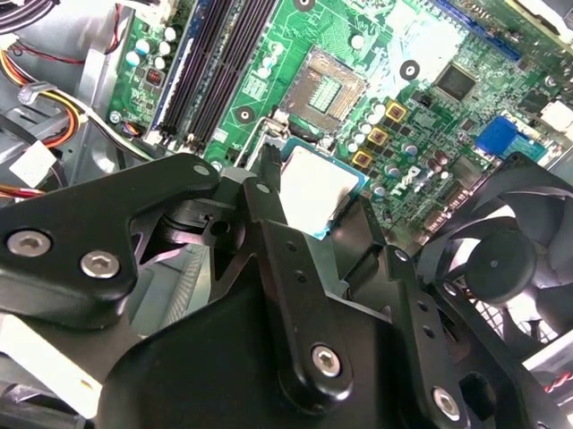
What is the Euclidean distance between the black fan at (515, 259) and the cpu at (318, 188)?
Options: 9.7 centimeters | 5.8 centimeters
9.7 centimeters
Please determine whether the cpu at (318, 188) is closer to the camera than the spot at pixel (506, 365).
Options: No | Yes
No
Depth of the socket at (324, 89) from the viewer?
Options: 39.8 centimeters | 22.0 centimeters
22.0 centimeters
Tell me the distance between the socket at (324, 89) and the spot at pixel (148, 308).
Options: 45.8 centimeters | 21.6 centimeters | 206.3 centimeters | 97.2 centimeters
21.6 centimeters
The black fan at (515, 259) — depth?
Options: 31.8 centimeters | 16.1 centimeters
16.1 centimeters
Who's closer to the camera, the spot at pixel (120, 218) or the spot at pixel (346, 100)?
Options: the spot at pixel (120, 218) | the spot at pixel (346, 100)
the spot at pixel (120, 218)
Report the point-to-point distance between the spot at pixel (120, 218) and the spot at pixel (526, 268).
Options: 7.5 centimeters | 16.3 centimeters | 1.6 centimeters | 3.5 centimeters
16.3 centimeters
